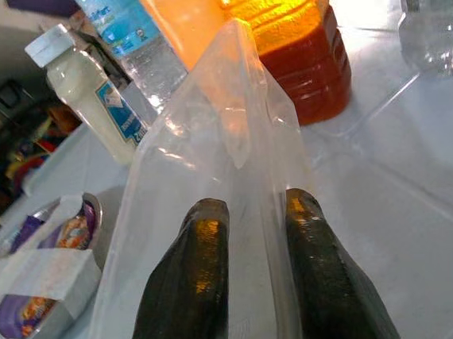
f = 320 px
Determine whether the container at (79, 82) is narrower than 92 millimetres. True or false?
True.

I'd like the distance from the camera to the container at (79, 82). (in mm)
Approximately 282 millimetres.

